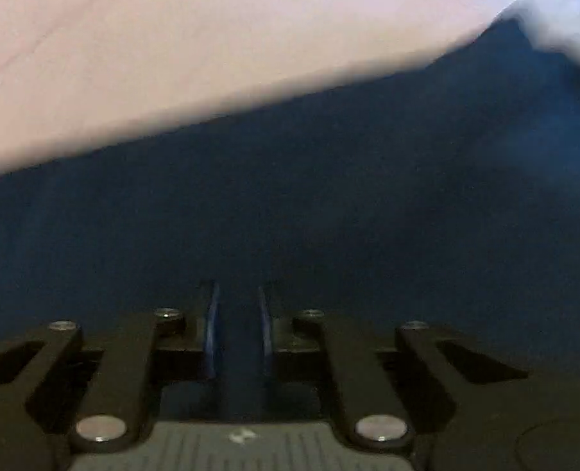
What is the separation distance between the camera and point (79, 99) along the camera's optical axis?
31.3 centimetres

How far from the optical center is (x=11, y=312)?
0.547 feet

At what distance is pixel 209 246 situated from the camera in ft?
0.64

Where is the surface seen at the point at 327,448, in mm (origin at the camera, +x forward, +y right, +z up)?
(62, 6, -30)

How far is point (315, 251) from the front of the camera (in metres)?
0.20

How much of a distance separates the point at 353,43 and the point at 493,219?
25.5 cm

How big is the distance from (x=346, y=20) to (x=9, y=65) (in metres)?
0.31

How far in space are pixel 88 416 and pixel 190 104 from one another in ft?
0.94

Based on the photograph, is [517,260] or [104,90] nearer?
[517,260]

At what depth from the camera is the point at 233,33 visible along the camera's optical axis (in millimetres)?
400

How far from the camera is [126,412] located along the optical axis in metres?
0.07

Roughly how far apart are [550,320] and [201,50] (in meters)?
0.33

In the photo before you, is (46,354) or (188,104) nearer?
(46,354)

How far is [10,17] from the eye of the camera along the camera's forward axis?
40.1 cm

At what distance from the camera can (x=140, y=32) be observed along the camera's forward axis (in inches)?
15.43

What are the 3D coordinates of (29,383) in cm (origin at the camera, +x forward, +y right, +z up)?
(6.8, -4.2, -2.6)

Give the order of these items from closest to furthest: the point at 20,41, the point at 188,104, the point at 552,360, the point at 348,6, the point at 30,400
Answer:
the point at 30,400 < the point at 552,360 < the point at 188,104 < the point at 20,41 < the point at 348,6

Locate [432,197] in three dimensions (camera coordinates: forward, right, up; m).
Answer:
(0.214, 0.065, 0.016)

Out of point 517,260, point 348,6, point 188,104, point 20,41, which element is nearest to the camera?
point 517,260

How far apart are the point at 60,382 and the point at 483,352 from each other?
0.260ft

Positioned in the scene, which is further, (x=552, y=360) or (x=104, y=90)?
(x=104, y=90)

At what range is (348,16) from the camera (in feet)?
1.44

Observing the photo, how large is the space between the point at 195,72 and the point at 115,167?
15.8cm
